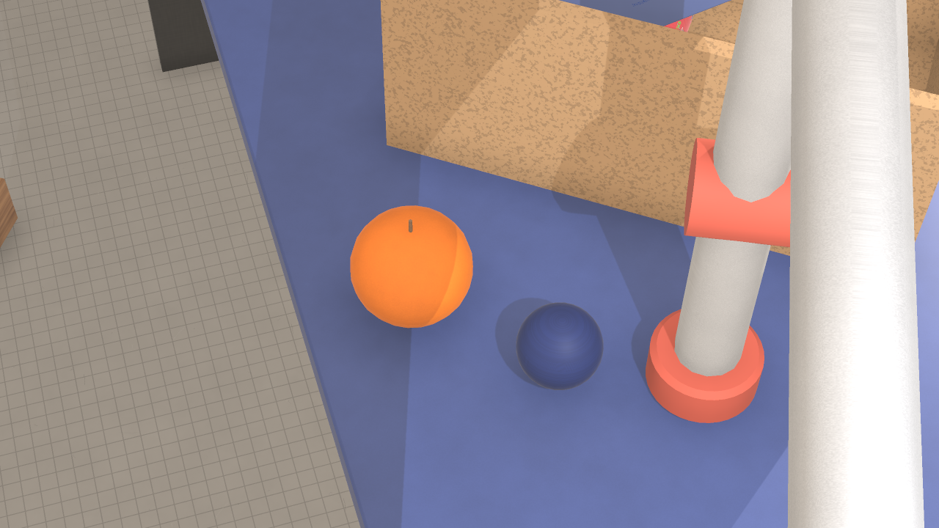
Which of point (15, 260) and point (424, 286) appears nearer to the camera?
point (424, 286)

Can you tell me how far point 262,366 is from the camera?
6.429 feet

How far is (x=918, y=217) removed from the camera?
1.022m

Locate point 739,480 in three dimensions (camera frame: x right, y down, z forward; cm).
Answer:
(17.0, 13.7, 98.3)

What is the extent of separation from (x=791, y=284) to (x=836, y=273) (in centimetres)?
2.2

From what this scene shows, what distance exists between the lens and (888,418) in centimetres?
49.8

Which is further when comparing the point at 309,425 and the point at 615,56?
the point at 309,425

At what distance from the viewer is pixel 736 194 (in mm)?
852

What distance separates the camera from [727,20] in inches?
48.64

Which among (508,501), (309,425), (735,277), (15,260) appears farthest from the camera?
(15,260)

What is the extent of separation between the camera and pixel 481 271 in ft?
3.549

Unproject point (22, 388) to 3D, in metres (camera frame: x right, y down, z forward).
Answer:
(-0.555, 0.154, 1.935)

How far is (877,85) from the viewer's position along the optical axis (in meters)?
0.557

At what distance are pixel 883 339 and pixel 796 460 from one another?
4.9 centimetres

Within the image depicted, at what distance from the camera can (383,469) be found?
984mm

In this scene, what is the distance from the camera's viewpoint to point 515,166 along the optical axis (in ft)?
3.681

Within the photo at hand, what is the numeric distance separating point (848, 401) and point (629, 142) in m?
0.576

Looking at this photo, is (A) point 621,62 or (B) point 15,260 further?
(B) point 15,260

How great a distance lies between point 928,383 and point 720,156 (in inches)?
11.18

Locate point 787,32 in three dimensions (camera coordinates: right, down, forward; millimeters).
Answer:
(154, -112, 755)

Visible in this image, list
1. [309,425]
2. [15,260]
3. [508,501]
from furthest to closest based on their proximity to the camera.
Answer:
[15,260], [309,425], [508,501]

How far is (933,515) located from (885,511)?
1.700ft

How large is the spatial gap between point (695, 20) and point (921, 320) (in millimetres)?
317
